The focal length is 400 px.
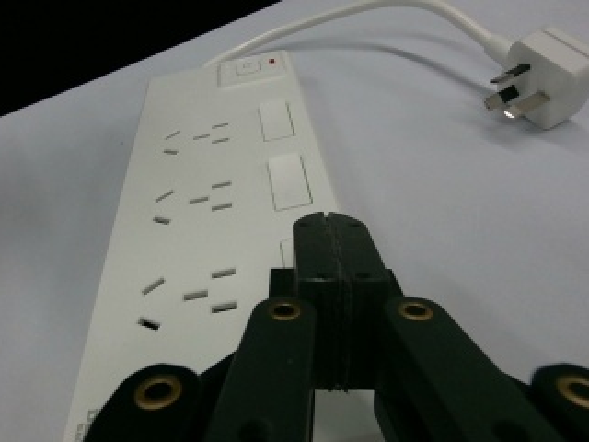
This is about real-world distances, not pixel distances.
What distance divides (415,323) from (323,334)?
0.71 inches

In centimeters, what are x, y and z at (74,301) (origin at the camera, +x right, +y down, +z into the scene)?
(-8.9, 3.3, 16.1)

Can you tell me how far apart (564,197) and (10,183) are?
0.280m

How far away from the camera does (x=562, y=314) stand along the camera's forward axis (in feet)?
0.413

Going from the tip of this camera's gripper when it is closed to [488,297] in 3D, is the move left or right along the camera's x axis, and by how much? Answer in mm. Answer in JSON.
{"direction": "right", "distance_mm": 57}

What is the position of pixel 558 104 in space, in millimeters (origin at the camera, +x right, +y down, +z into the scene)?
(117, -52, 176)

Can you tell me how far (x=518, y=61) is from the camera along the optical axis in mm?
183

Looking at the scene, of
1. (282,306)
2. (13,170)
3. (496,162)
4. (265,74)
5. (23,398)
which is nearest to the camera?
(282,306)

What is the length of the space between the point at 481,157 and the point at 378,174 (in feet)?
0.155

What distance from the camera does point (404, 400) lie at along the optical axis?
6.4 cm

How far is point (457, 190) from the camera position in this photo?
0.170 m

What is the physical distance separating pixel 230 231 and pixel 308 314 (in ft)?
0.248

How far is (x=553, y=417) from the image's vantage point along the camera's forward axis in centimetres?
5.2

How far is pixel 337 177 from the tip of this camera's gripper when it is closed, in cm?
8.1

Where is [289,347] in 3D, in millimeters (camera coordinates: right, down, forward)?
(-1, 19, 61)

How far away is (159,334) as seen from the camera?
117 millimetres

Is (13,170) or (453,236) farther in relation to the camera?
(13,170)

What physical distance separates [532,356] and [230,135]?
14.2cm

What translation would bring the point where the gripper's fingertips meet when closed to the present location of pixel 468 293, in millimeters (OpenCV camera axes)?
(51, 18, 24)

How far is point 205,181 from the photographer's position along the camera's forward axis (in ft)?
0.532

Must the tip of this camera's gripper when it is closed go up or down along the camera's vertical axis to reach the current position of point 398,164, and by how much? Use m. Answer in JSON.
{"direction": "up", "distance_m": 0.033}

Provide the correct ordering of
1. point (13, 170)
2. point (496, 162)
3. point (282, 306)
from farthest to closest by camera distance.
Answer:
1. point (13, 170)
2. point (496, 162)
3. point (282, 306)

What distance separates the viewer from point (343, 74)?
25.6cm

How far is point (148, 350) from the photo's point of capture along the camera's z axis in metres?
0.113

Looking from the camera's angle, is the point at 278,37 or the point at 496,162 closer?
the point at 496,162

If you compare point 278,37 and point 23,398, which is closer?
point 23,398

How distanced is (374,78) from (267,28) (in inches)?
5.09
